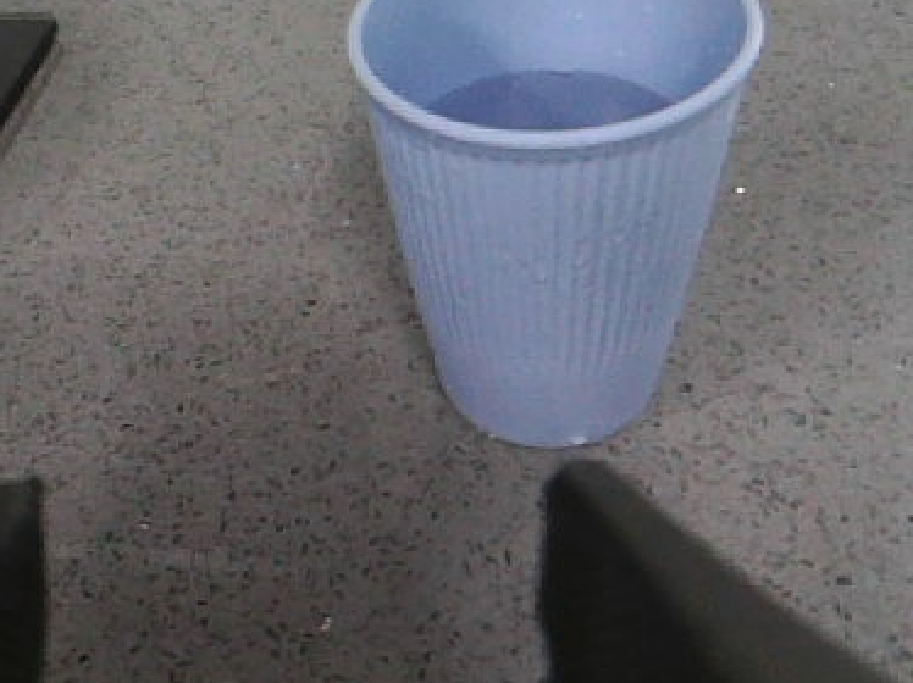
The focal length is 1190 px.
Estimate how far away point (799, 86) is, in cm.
39.1
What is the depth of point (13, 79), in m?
0.443
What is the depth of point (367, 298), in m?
0.342
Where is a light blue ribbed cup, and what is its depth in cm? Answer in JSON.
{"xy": [548, 240], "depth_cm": 23.5}
